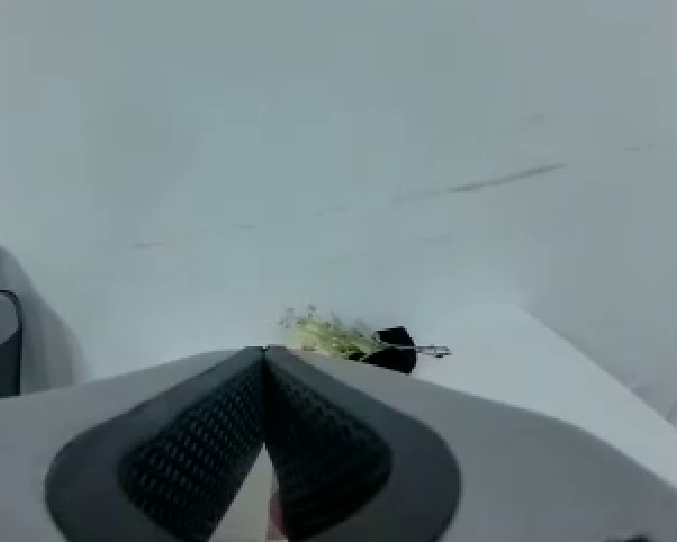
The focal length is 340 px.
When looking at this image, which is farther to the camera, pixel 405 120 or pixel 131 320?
pixel 131 320

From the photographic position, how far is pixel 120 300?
0.784 metres

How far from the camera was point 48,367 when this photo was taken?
0.850 m

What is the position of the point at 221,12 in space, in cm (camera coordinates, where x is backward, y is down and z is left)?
(-59.4, -58.7, 25.2)

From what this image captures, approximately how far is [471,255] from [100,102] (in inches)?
38.37

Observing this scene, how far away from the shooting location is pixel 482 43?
2.102ft

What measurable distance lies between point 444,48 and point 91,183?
923mm

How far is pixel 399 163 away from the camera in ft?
2.323

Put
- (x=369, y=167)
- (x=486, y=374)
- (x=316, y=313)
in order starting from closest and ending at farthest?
(x=486, y=374)
(x=369, y=167)
(x=316, y=313)

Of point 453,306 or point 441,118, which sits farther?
point 453,306

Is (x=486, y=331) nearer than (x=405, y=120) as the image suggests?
No

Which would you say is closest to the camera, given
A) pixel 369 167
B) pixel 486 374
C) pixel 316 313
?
pixel 486 374

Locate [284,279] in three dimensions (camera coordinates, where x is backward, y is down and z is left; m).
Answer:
(-0.772, 0.022, 0.120)

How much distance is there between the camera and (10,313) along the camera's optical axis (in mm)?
137

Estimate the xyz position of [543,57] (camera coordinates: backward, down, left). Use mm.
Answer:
(-652, -455, -502)

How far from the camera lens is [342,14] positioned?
61.2cm

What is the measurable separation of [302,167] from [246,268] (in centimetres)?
26.4

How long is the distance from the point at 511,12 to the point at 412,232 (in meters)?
0.568

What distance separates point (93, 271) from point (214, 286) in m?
0.351

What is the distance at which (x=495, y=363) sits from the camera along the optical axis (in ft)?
2.177

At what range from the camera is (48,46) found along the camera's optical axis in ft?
1.895

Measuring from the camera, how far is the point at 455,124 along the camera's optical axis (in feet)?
2.261

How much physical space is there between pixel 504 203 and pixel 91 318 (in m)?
1.086
